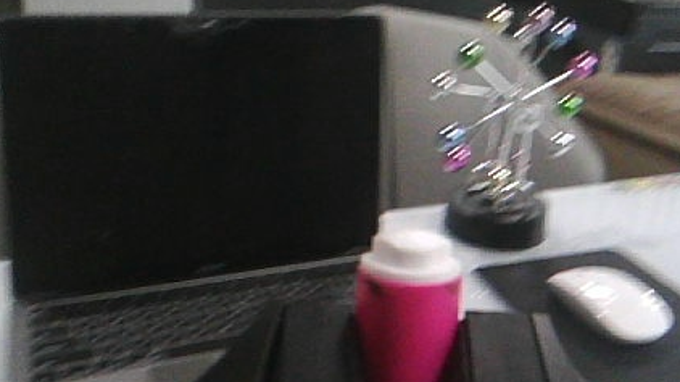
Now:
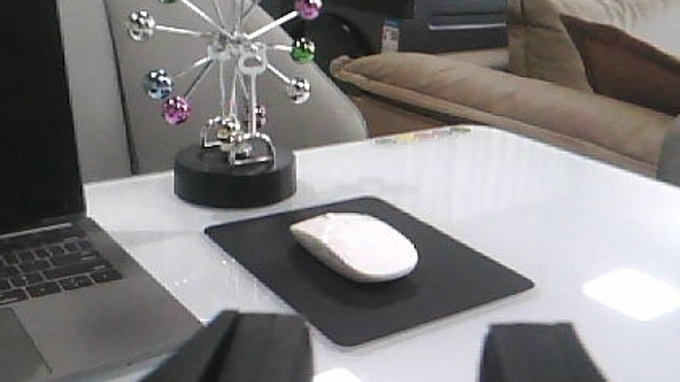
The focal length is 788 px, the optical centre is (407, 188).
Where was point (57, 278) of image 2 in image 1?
hidden
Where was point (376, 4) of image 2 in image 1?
[599, 19]
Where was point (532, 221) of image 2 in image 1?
out of view
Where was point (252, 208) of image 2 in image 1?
[508, 251]
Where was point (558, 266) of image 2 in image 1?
out of view
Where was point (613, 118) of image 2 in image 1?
out of view
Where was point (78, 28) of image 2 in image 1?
hidden
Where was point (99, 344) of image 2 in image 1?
hidden
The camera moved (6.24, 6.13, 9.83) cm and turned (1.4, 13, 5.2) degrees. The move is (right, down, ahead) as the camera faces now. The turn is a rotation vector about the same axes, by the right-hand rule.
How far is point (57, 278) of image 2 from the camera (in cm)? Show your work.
In image 1: hidden, so can't triangulate
Depth ≈ 50.4 cm
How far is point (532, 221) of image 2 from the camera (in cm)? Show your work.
In image 1: out of view, so can't triangulate
Depth ≈ 68.3 cm
